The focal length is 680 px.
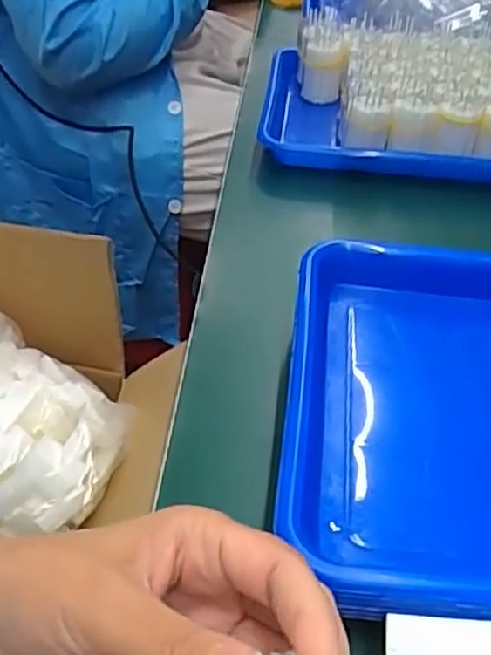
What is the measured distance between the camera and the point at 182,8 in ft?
3.21

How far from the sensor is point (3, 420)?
535 mm

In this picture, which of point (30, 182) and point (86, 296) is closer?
point (86, 296)

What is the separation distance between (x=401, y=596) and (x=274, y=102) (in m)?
0.64

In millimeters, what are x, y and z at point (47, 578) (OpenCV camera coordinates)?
(-62, 79, 209)

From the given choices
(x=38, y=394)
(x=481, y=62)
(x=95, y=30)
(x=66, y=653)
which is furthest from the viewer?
(x=95, y=30)

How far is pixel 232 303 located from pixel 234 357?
10.0 centimetres

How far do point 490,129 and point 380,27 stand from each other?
20.2cm

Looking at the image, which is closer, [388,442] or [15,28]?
[388,442]

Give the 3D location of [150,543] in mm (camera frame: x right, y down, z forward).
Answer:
(-32, 72, 223)

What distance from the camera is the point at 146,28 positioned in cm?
92.4

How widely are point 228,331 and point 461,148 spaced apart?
641 millimetres

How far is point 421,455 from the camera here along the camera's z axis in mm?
358

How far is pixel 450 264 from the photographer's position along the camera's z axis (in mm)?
449

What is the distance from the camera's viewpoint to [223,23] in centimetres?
132.0

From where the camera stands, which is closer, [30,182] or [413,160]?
[413,160]

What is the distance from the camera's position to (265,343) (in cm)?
117.9

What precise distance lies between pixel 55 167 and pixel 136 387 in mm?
493

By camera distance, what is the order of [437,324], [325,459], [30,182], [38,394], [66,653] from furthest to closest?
[30,182] → [38,394] → [437,324] → [325,459] → [66,653]

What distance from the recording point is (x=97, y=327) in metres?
0.70

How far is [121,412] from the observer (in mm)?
624

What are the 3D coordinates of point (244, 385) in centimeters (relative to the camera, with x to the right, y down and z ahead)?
(-0.1, 10.8, 122.3)

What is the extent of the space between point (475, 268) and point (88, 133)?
73.3cm
